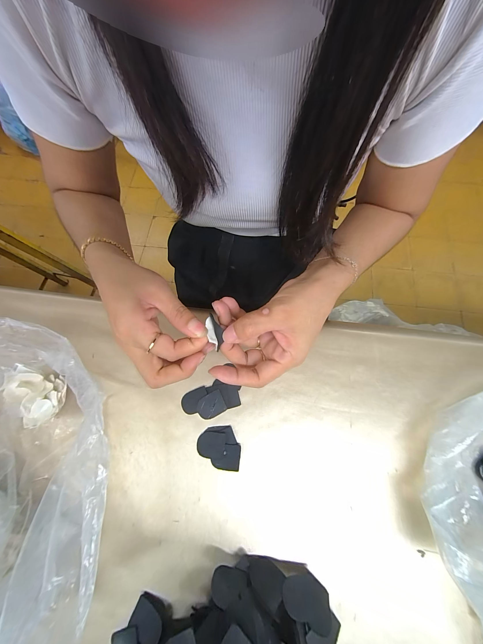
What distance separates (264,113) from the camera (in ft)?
0.571

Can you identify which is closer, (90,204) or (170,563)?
(170,563)

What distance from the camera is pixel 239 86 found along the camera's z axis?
0.535ft

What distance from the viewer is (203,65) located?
6.04 inches

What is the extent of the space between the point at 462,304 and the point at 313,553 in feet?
4.278

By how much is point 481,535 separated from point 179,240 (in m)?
0.568

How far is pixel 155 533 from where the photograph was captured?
242 millimetres

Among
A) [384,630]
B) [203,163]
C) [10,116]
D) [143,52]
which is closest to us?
[143,52]

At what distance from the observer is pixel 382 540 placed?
237 mm

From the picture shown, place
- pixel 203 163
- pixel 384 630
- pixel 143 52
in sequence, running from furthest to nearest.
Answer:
pixel 384 630 → pixel 203 163 → pixel 143 52

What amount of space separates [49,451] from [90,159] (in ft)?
1.154

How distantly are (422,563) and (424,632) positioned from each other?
0.174 ft

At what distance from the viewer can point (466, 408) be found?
0.262m

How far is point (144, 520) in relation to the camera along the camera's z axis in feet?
0.804

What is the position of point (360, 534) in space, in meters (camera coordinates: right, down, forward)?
(0.127, 0.227, 0.239)

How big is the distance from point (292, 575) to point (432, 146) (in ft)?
1.382

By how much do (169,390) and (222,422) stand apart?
0.078 meters

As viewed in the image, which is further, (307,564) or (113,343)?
(113,343)

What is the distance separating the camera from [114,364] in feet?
0.973

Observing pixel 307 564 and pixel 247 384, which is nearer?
pixel 247 384

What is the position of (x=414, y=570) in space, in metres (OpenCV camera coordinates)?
(0.176, 0.253, 0.228)

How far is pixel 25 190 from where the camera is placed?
1.383m

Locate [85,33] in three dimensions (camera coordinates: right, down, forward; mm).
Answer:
(-105, -193, 150)
